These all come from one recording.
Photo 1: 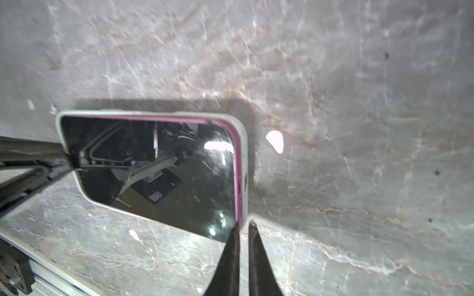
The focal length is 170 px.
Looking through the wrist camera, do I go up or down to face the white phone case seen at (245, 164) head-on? Up
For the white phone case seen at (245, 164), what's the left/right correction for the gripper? Right: 0.3 cm
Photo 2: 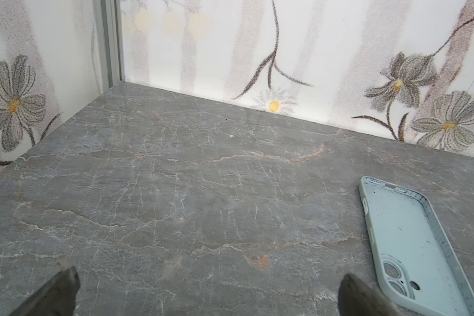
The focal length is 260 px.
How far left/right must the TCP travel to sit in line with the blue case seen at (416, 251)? Right: 20.7 cm
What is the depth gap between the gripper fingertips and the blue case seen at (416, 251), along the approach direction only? About 11.8 cm
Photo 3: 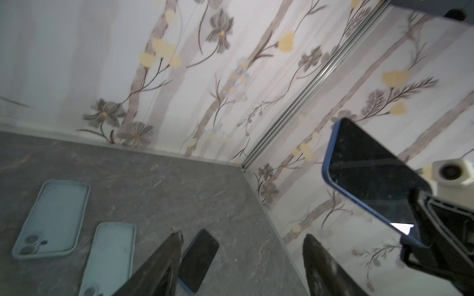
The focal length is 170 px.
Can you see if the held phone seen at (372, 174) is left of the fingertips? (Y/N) N
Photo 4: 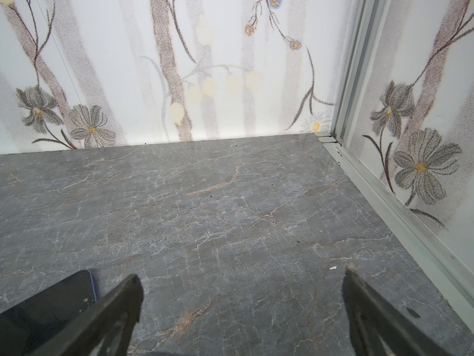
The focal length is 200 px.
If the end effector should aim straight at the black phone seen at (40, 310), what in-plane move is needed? Left: 18.7 cm; down: 10.8 cm
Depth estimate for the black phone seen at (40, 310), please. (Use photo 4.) About 18.9 cm
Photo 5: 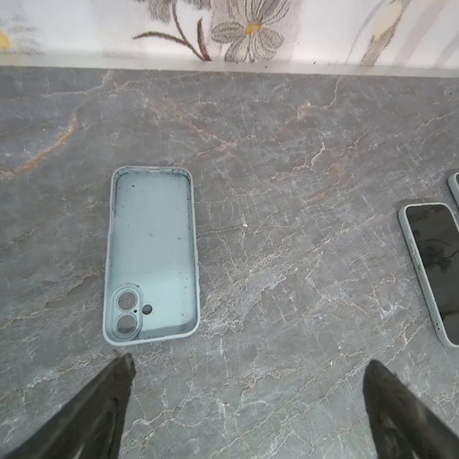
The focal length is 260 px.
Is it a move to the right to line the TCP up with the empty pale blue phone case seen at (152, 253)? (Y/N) N
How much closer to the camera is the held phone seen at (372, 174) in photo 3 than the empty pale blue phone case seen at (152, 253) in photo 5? 7.5 cm
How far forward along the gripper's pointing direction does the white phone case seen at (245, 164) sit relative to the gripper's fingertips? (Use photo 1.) About 2.3 cm
